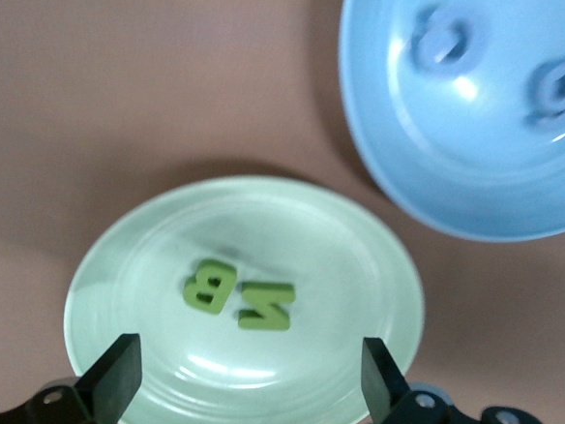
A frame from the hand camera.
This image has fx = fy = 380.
is the gripper left of the glossy pale-green round plate at (222,380)?
No.
Is the glossy pale-green round plate at (222,380) located up or down from the green group at (207,290), as seen in the picture?
down
In this photo, which way must the green letter at (265,296) travel vertically to reach the glossy pale-green round plate at (222,380): up or down?
down
Which sideways direction is away from the green group at (207,290) for the gripper, left or right?
right
